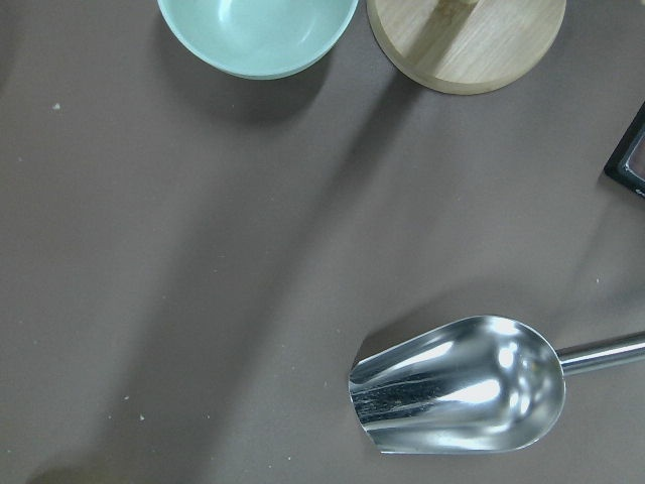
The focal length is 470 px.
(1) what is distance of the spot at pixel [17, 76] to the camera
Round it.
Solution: approx. 36 cm
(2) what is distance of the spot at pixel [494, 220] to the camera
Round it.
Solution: approx. 36 cm
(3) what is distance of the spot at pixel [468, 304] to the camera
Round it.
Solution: approx. 36 cm
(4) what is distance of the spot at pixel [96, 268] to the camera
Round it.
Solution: approx. 36 cm
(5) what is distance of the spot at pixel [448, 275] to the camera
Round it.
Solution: approx. 36 cm
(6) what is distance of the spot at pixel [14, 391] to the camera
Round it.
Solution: approx. 36 cm
